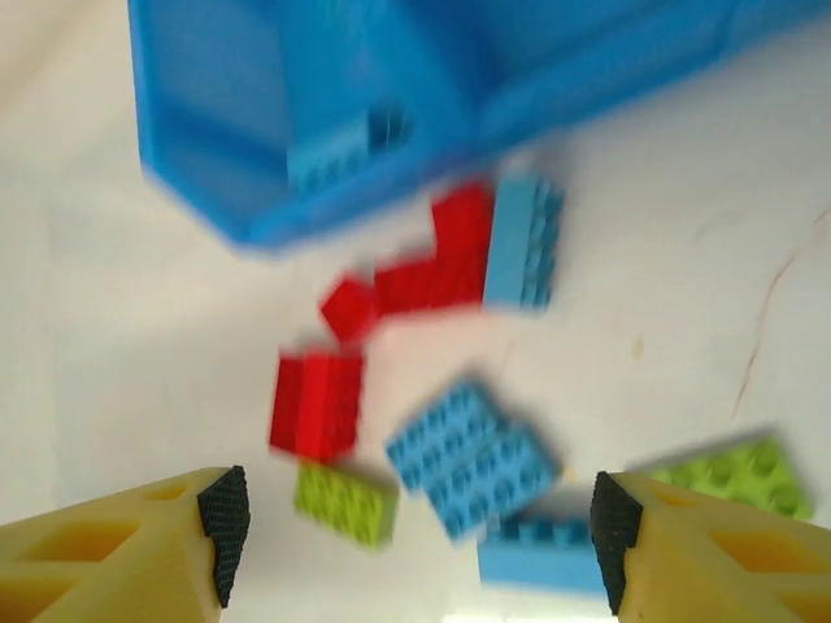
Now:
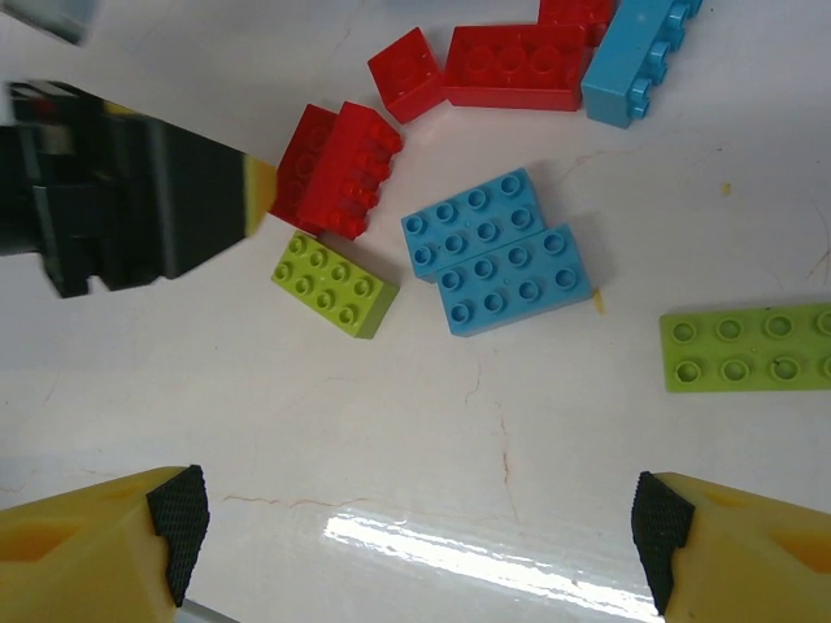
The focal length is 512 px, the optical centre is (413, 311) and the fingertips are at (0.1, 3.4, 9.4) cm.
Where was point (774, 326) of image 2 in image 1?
[717, 474]
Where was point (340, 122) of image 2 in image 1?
[308, 370]
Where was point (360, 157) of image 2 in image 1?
[331, 392]
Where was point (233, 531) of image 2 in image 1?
out of view
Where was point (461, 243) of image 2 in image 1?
[435, 457]
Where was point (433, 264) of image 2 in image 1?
[417, 482]
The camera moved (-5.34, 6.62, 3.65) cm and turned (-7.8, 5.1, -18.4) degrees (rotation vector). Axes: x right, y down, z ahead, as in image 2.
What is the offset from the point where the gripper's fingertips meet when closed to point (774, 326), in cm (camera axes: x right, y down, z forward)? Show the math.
In image 1: (717, 474)
Lens distortion: small
Without the rotation = (717, 474) rotated by (7.8, -5.1, 18.4) degrees = (598, 468)
Disparity in x = 598 - 774 = -176 px
Pixels from centre = 598 - 413 = 185 px
Depth = (focal length * move right - pixels from centre * move ahead) / disparity = (512 * (-5.34) - 185 * 3.65) / (-176) = (-2734.08 - 675.25) / (-176) = -3409.33 / (-176) = 19.4 cm
Right of the camera ≈ 13.9 cm
Down from the camera ≈ 0.6 cm
Offset = (right, down, depth) - fingertips = (13.9, 0.6, 19.4) - (0.1, 3.4, 9.4) = (13.8, -2.8, 10.0) cm
Between the fingers? no
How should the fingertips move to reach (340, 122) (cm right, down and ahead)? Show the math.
In image 1: (308, 370)
Lens distortion: small
Without the rotation = (308, 370) rotated by (7.8, -5.1, 18.4) degrees = (258, 257)
Disparity in y = 257 - 122 = 135 px
Pixels from centre = 257 - 311 = -54 px
Depth = (focal length * move down - pixels from centre * move ahead) / disparity = (512 * 6.62 - (-54) * 3.65) / 135 = (3389.44 - (-197.1)) / 135 = 3586.54 / 135 = 26.6 cm
Right of the camera = (x - centre x) * depth / focal length = (340 - 413) * 26.6 / 512 = -3.8 cm
Down from the camera = (y - centre y) * depth / focal length = (122 - 311) * 26.6 / 512 = -9.8 cm
Offset = (right, down, depth) - fingertips = (-3.8, -9.8, 26.6) - (0.1, 3.4, 9.4) = (-3.9, -13.2, 17.2) cm
Between the fingers? no
